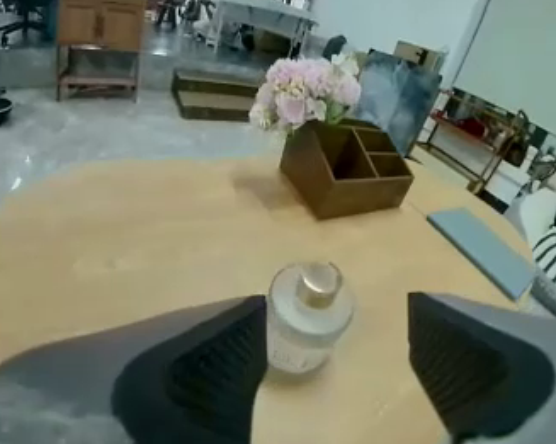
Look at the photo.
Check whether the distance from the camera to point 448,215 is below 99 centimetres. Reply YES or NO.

YES

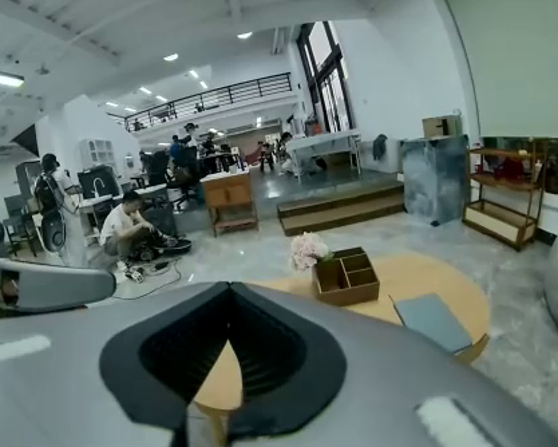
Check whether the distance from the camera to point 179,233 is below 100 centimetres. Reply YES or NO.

NO

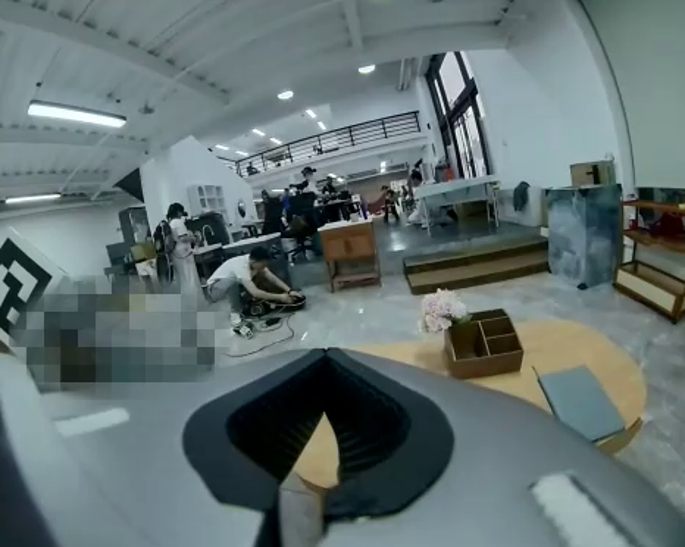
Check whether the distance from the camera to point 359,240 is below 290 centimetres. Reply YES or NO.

YES

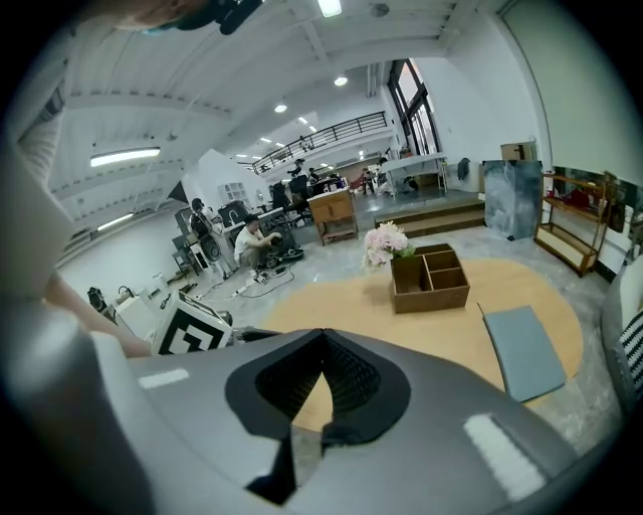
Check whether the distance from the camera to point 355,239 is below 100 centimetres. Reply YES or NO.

NO

